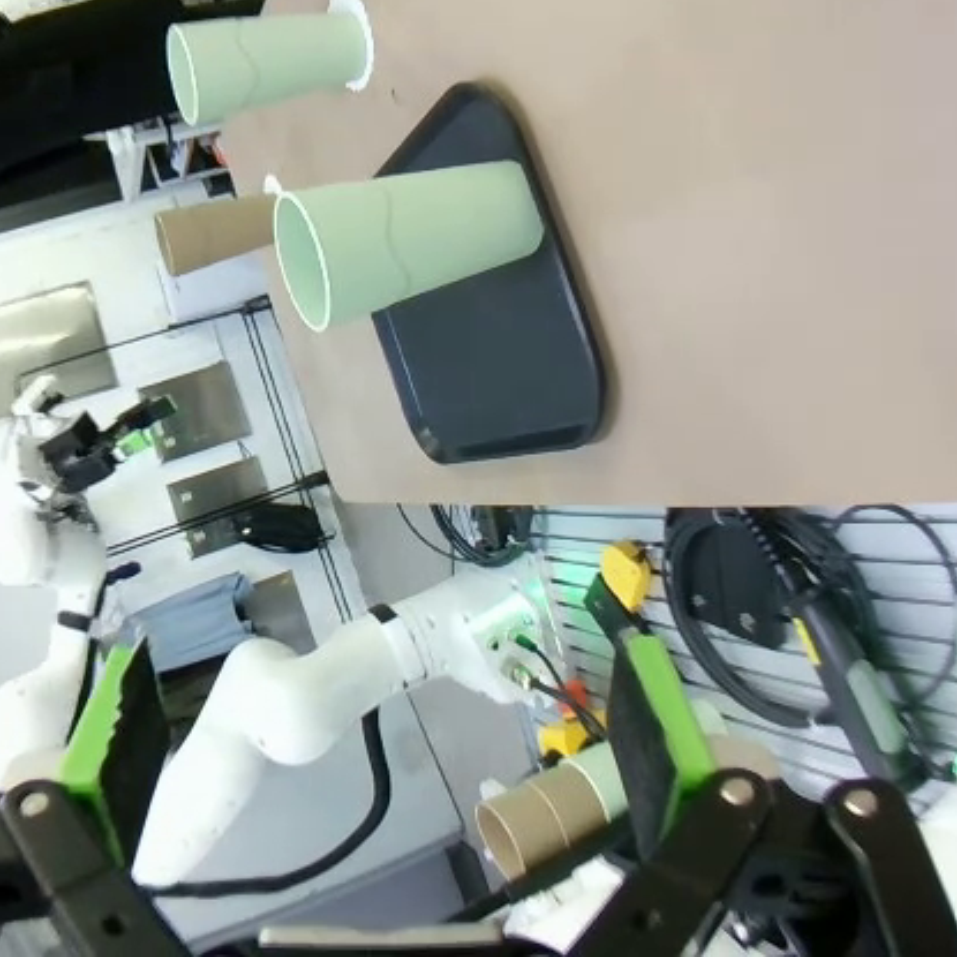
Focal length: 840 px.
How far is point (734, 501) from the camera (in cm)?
43.8
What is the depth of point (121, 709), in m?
0.121
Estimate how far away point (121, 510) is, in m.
3.984
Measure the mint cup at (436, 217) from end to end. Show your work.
Actual size ≈ 16.9 cm
Opposite edges: (282, 269), (530, 186)
Size in the image = sqrt((530 - 282)^2 + (269 - 186)^2) = 262 px
